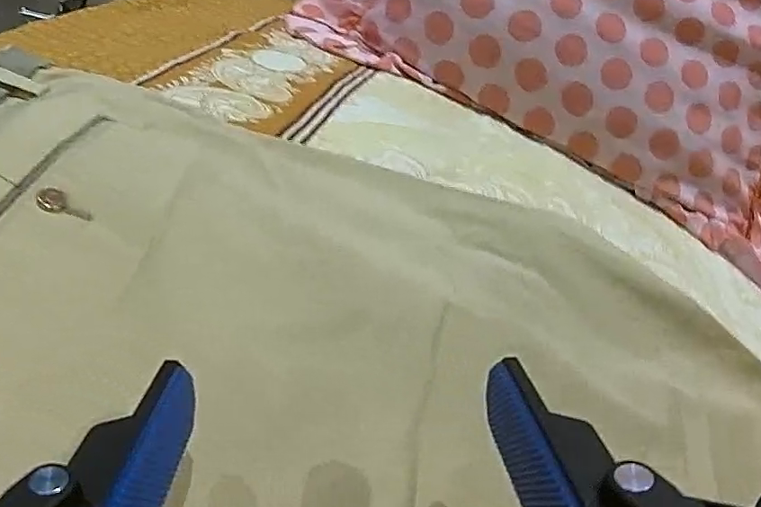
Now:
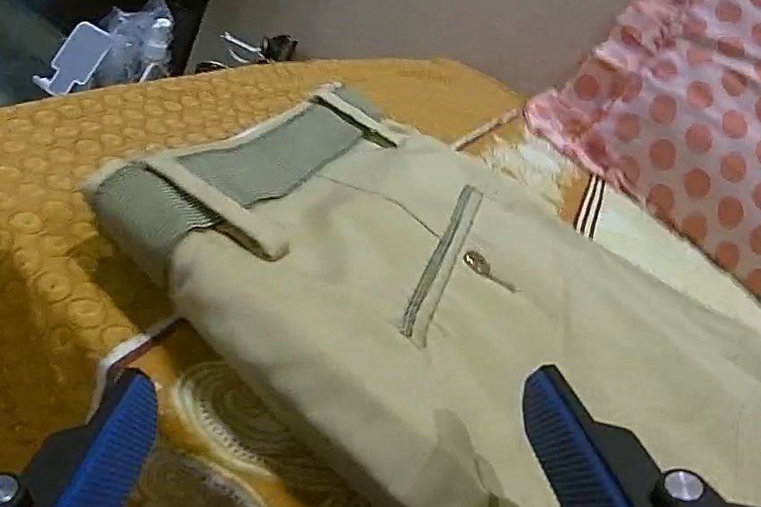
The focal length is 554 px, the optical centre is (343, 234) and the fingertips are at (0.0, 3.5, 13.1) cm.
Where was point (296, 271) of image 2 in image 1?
out of view
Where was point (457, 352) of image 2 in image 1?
out of view
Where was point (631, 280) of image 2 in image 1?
[312, 177]
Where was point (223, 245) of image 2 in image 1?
out of view
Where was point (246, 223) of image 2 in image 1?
out of view
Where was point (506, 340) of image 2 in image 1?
[60, 275]
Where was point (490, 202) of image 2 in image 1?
[122, 128]
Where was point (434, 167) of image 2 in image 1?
[62, 108]
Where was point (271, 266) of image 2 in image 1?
out of view
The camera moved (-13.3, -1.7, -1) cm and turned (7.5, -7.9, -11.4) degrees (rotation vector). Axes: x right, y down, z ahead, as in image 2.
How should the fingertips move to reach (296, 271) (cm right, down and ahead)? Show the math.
In image 1: out of view, so can't triangulate
Depth ≈ 15.1 cm
Right of the camera = (x − centre x) × depth / focal length = (296 − 343) × 15.1 / 554 = -1.3 cm
Down from the camera = (y − centre y) × depth / focal length = (271 − 234) × 15.1 / 554 = 1.0 cm
From the fingertips = (right, down, depth) − fingertips = (-1.3, 1.0, 15.1) − (0.0, 3.5, 13.1) = (-1.3, -2.5, 2.0) cm
Between the fingers? no
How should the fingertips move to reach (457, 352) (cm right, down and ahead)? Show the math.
In image 1: out of view, so can't triangulate
Depth ≈ 16.2 cm
Right of the camera ≈ 3.4 cm
Down from the camera ≈ 3.6 cm
From the fingertips = (right, down, depth) − fingertips = (3.4, 3.6, 16.2) − (0.0, 3.5, 13.1) = (3.4, 0.1, 3.1) cm
Between the fingers? no
